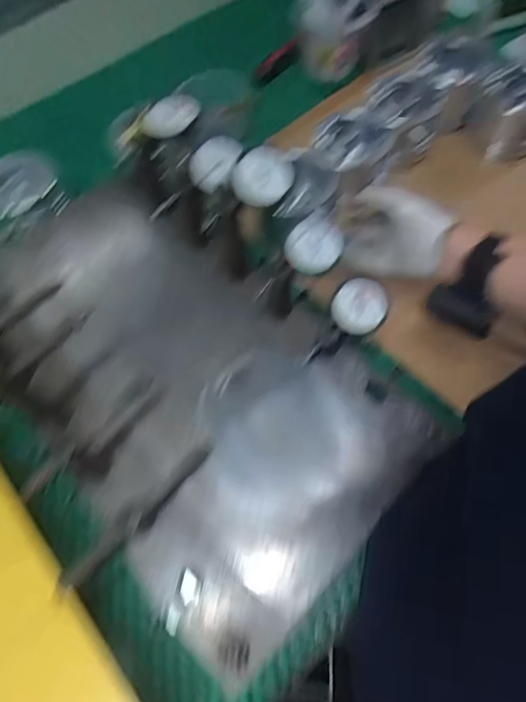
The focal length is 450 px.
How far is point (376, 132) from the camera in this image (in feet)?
2.271

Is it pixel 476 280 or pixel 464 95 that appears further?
pixel 464 95

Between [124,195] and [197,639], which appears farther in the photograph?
[124,195]

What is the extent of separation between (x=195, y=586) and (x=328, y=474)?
14.7 cm

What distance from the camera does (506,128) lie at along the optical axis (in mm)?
708

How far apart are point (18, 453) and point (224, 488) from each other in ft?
0.711

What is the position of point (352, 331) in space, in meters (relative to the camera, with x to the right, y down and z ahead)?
(0.083, -0.018, 0.414)

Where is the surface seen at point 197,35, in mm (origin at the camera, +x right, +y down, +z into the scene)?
(-131, -626, 884)

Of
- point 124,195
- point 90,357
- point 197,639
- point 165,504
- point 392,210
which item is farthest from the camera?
point 124,195

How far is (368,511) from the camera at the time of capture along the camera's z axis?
1.330ft

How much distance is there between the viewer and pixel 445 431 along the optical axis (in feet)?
1.303

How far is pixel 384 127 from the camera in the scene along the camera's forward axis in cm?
69.7

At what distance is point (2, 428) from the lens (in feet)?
1.505

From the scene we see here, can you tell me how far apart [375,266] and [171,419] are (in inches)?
12.93

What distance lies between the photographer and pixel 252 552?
0.389m

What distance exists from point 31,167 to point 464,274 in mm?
604

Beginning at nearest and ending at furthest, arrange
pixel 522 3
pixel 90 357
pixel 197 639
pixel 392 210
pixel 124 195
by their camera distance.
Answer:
pixel 197 639 < pixel 90 357 < pixel 392 210 < pixel 124 195 < pixel 522 3

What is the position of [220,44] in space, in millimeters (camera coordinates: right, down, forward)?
(-84, -605, 878)

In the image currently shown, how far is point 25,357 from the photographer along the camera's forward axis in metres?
0.427

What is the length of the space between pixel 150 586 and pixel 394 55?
1131 mm

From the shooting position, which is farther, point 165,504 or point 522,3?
point 522,3

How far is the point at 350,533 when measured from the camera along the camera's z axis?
1.314 feet
